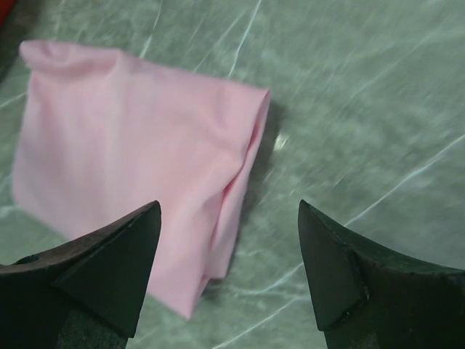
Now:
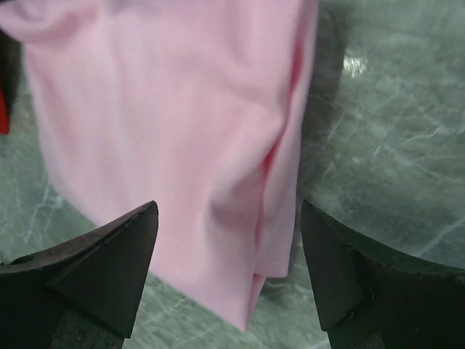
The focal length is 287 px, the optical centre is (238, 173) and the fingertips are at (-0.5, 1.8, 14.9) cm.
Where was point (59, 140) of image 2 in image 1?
[42, 155]
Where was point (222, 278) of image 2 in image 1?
[179, 273]
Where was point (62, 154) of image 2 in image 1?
[41, 167]
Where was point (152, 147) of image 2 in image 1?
[138, 171]
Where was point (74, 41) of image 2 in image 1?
[81, 81]
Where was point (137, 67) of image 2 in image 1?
[140, 113]
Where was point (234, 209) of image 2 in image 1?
[200, 220]
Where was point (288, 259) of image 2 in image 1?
[227, 264]
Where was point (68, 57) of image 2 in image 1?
[72, 91]
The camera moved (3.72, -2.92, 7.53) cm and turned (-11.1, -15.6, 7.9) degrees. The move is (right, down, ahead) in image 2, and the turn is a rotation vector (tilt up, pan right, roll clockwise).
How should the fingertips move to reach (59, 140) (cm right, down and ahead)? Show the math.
In image 1: (42, 155)
Lens distortion: small
With the camera's turn undone = (42, 155) rotated by (11.1, 15.6, -7.9) degrees = (134, 123)
Parallax in x = 134 - 59 = 75 px
Pixels from centre = 134 - 238 = -104 px
Depth = (focal length * move right - pixels from centre * move ahead) / parallax = (287 * 3.72 - (-104) * 7.53) / 75 = (1067.64 - (-783.12)) / 75 = 1850.76 / 75 = 24.7 cm
Right of the camera: about -15.6 cm
Down from the camera: about -2.8 cm
Offset = (right, down, depth) - fingertips = (-15.6, -2.8, 24.7) - (-0.5, 1.8, 14.9) = (-15.1, -4.6, 9.8) cm
Between the fingers? no
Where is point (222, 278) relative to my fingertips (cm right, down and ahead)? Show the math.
In image 1: (179, 273)
Lens distortion: small
With the camera's turn undone = (179, 273) rotated by (11.1, 15.6, -7.9) degrees = (269, 214)
Parallax in y = 214 - 278 = -64 px
Pixels from centre = 214 - 173 = 41 px
Depth = (focal length * move down - pixels from centre * move ahead) / parallax = (287 * (-2.92) - 41 * 7.53) / (-64) = (-838.04 - 308.73) / (-64) = -1146.77 / (-64) = 17.9 cm
Right of the camera = (x - centre x) * depth / focal length = (222 - 238) * 17.9 / 287 = -1.0 cm
Down from the camera = (y - centre y) * depth / focal length = (278 - 173) * 17.9 / 287 = 6.5 cm
Offset = (right, down, depth) - fingertips = (-1.0, 6.5, 17.9) - (-0.5, 1.8, 14.9) = (-0.5, 4.7, 3.0) cm
Between the fingers? no
